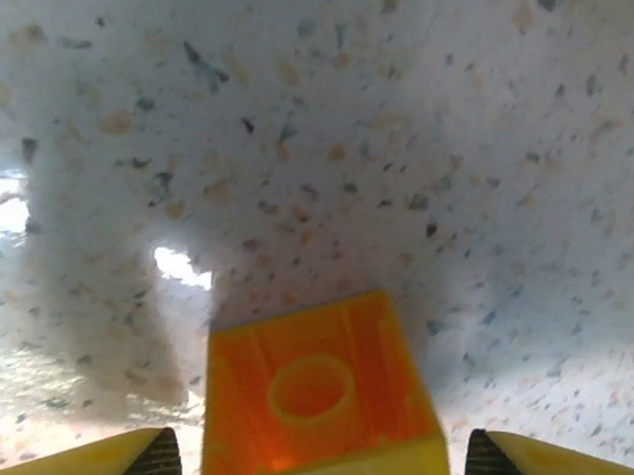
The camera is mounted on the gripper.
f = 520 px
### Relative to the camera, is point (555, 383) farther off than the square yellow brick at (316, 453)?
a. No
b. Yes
b

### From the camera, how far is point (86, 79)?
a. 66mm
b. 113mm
a

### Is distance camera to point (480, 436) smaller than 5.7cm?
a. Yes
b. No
b

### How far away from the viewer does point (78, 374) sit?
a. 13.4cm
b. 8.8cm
b

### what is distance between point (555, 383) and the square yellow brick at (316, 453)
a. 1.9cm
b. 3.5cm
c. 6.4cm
c

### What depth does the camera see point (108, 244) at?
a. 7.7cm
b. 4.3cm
a

